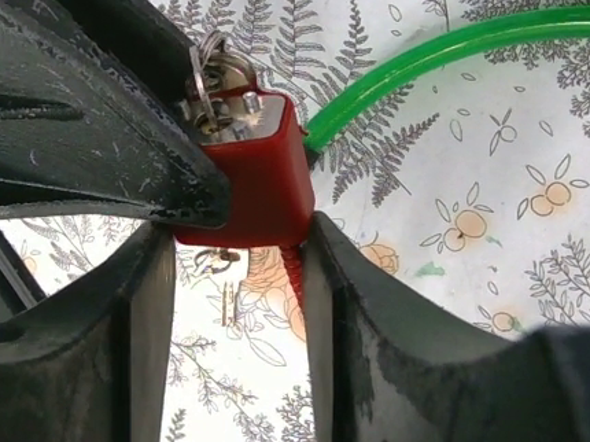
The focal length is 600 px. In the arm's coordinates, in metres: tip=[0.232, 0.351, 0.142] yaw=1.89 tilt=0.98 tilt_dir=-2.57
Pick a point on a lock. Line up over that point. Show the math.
Lock: at (250, 137)
Where the gripper would land: (238, 225)
Gap right in the image ~ 0.014 m
Gap up in the image ~ 0.019 m
Image right, in the arm's axes = (cos(yaw), sin(yaw)) = (cos(1.89), sin(1.89)) = (-0.314, 0.949)
Image up, in the arm's axes = (-sin(yaw), cos(yaw)) = (-0.949, -0.314)
Move = gap right * image right + gap up * image up = 0.014 * (-0.314, 0.949) + 0.019 * (-0.949, -0.314) = (-0.022, 0.007) m
New position = tip + move = (0.232, 0.351) + (-0.022, 0.007) = (0.210, 0.358) m
Distance to move = sqrt((-0.022)**2 + 0.007**2) = 0.023 m
Lined up before moving (within 0.02 m)? 0.023 >= 0.02, so no
